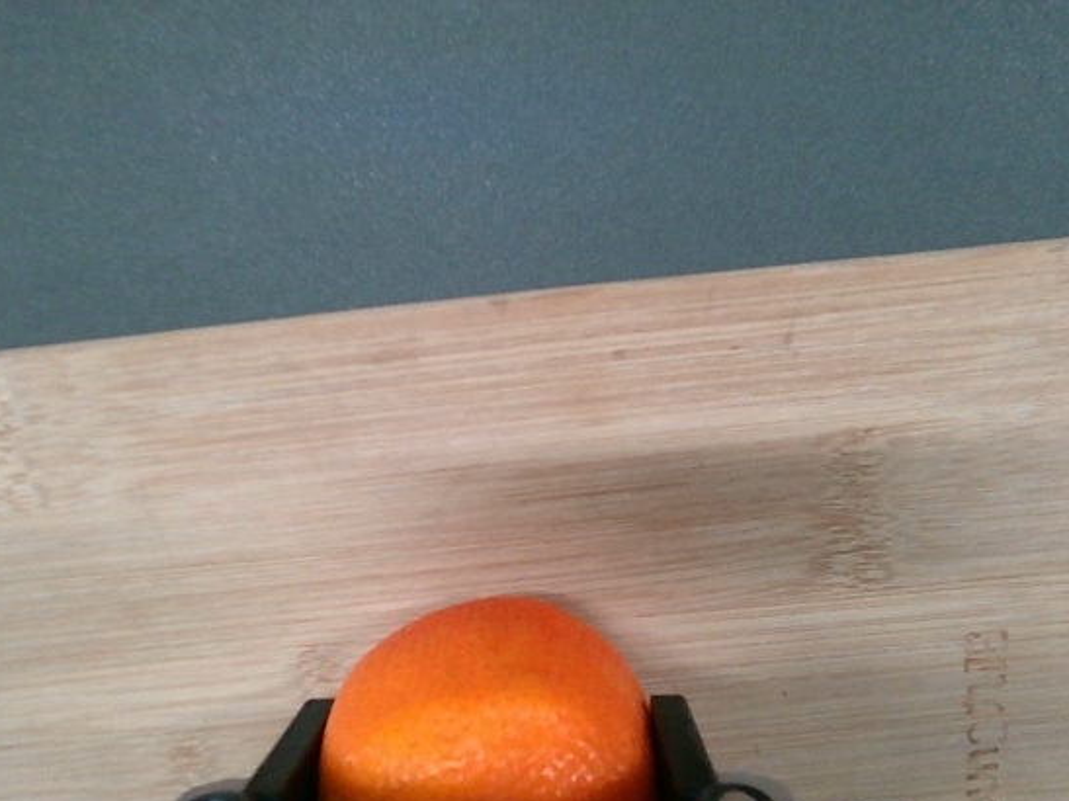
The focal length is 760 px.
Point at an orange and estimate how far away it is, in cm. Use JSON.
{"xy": [489, 790], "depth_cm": 12.0}
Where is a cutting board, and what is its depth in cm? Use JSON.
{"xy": [810, 483], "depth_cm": 16.3}
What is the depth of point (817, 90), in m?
0.159
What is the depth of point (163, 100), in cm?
16.0
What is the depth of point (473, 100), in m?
0.160
